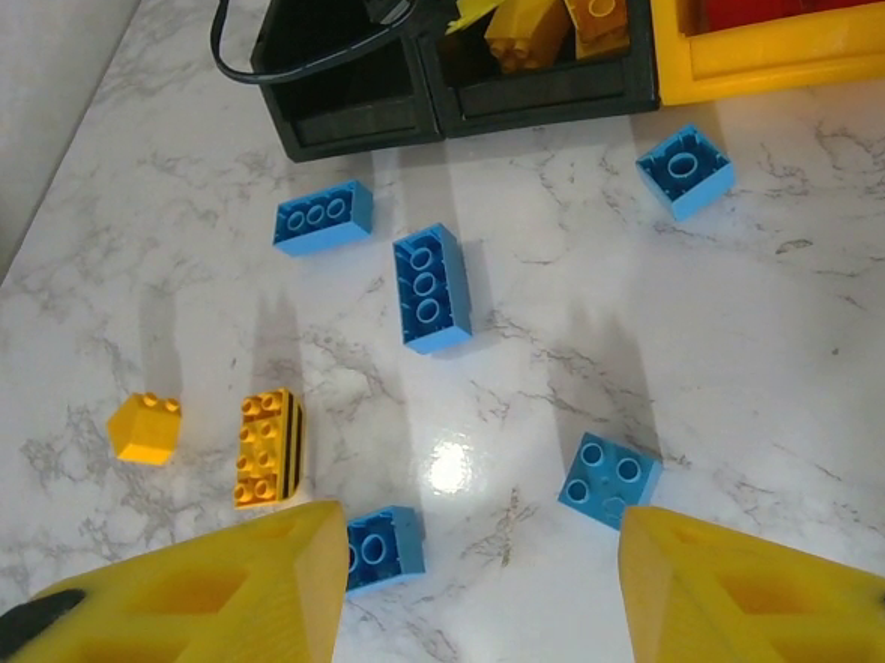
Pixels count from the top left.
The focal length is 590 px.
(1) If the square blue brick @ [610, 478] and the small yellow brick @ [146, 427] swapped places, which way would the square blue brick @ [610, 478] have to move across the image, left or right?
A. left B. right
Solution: A
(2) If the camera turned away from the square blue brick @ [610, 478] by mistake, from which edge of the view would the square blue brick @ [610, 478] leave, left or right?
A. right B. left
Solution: A
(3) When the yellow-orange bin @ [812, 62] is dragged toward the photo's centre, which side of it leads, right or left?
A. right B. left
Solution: B
